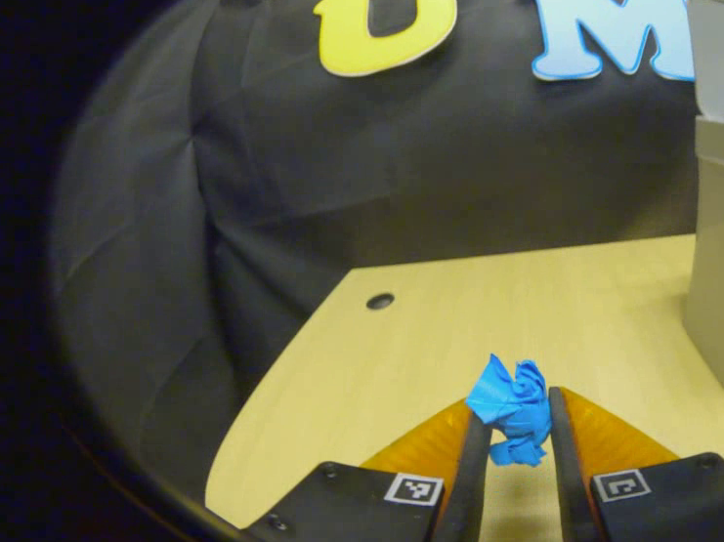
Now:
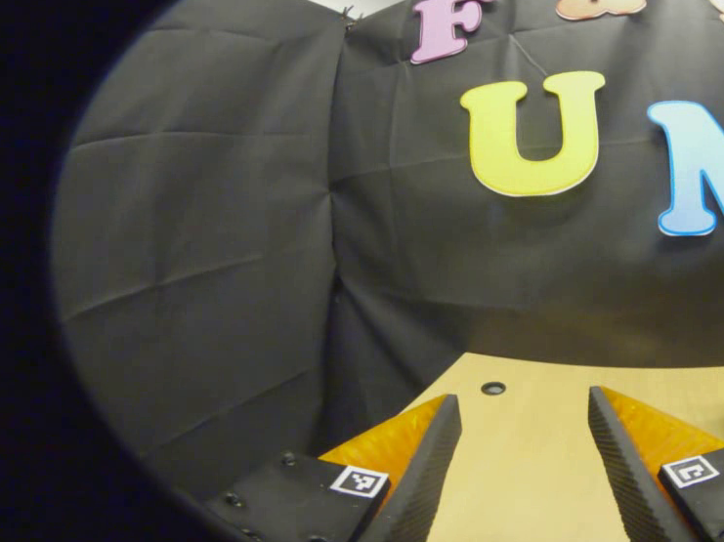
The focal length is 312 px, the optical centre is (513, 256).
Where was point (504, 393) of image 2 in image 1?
[393, 303]
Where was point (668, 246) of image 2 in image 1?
[550, 95]
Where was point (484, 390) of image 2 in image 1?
[370, 305]
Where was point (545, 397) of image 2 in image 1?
[440, 299]
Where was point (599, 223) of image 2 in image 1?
[463, 84]
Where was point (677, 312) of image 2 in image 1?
[578, 175]
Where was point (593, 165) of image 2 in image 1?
[451, 28]
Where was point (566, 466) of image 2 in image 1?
[479, 377]
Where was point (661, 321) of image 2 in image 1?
[561, 188]
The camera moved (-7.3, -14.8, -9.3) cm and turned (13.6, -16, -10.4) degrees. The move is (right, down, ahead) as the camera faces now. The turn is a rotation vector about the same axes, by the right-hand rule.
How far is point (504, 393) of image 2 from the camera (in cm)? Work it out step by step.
In image 1: (393, 303)
Lens distortion: too large to triangulate
Estimated depth ≈ 64.2 cm
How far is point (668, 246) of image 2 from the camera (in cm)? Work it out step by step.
In image 1: (550, 95)
Lens distortion: too large to triangulate
Estimated depth ≈ 60.0 cm
